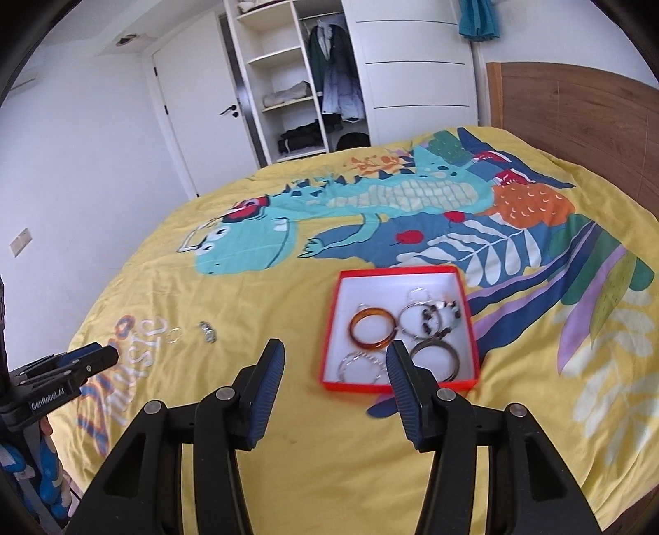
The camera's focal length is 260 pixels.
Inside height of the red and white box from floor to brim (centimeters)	2.7 cm
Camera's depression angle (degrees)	39 deg
